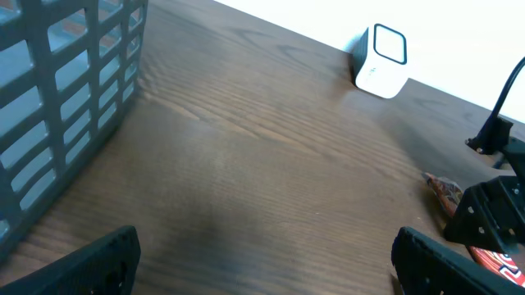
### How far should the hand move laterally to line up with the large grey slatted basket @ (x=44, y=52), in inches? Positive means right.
-4

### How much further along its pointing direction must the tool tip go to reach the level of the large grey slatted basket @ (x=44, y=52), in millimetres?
48

